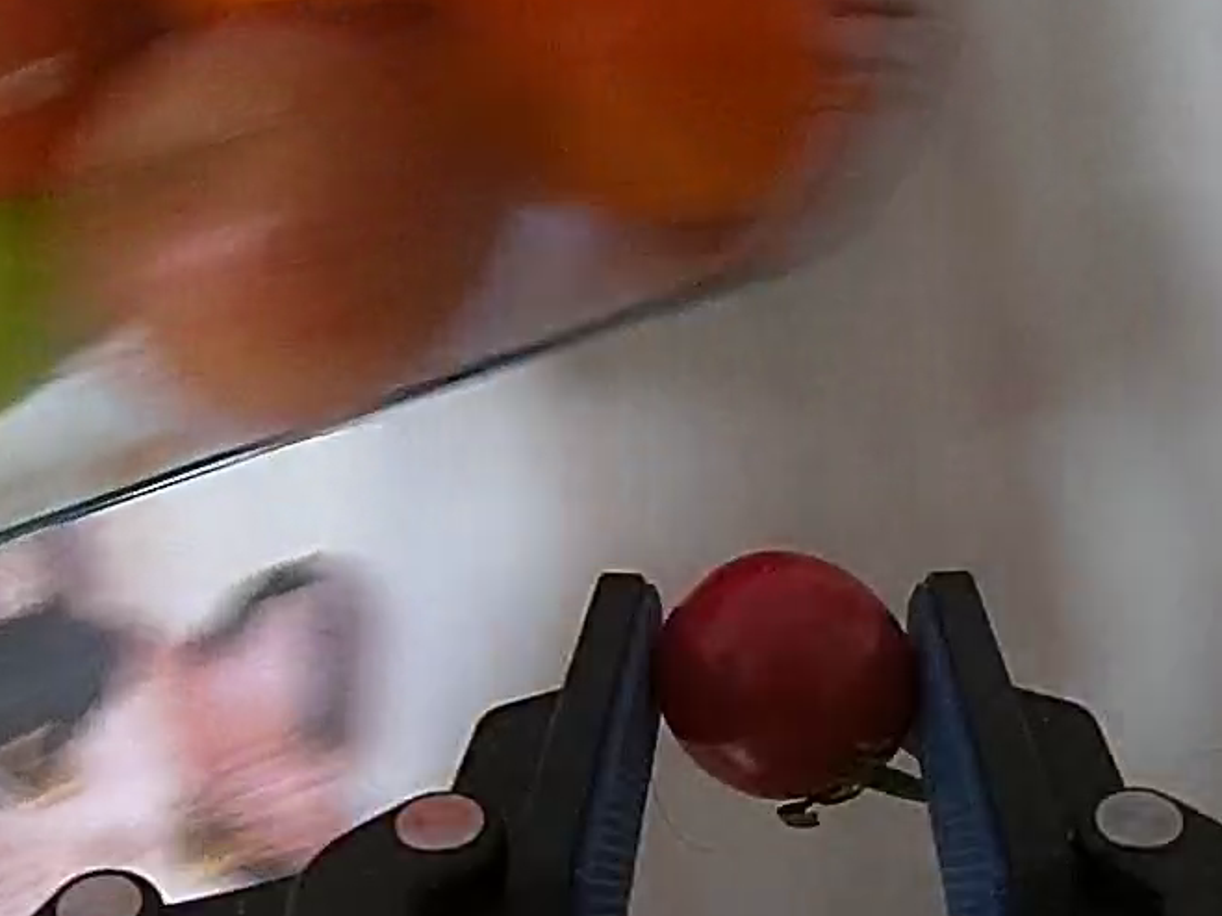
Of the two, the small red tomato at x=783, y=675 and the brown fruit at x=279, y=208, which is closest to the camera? small red tomato
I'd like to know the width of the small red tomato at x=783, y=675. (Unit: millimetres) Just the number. 27
